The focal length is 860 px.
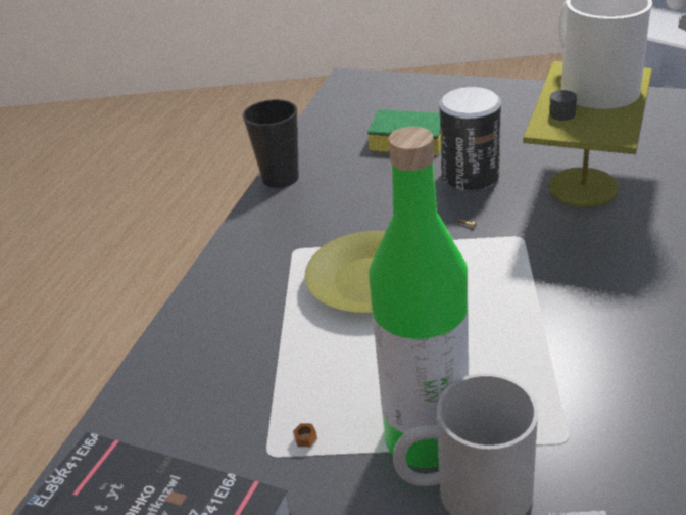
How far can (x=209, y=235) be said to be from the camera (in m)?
2.516

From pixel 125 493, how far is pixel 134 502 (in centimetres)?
1.4

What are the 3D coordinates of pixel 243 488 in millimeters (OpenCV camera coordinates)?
(-80, 187, 697)

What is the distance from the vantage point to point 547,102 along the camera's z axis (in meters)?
0.980

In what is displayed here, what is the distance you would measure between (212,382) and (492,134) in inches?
17.54

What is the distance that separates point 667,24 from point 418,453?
132.2 cm

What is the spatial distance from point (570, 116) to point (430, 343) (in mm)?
414

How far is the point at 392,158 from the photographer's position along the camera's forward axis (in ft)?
1.917

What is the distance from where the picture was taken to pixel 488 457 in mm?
626

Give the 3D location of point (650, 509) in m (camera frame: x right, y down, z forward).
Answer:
(0.247, 0.202, 0.678)

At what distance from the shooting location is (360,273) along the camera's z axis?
0.948 meters

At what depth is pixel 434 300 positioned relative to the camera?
62.1 cm

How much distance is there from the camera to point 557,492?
2.298ft

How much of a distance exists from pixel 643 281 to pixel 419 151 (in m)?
0.434

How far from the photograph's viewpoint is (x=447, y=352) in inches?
25.84

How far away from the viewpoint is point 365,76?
4.443 ft

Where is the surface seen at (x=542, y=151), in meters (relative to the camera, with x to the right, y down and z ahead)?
(0.264, -0.140, 1.126)

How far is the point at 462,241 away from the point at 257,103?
1.062ft

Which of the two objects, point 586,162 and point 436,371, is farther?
point 586,162
